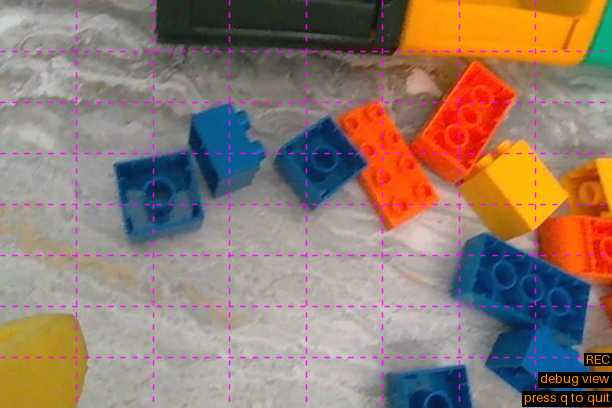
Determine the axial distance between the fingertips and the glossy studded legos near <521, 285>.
It's 139 mm.
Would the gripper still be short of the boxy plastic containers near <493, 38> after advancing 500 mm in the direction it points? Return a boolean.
False
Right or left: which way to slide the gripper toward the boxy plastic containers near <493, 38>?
I'm going with right.
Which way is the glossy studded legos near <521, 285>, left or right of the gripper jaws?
For the glossy studded legos near <521, 285>, it's right.
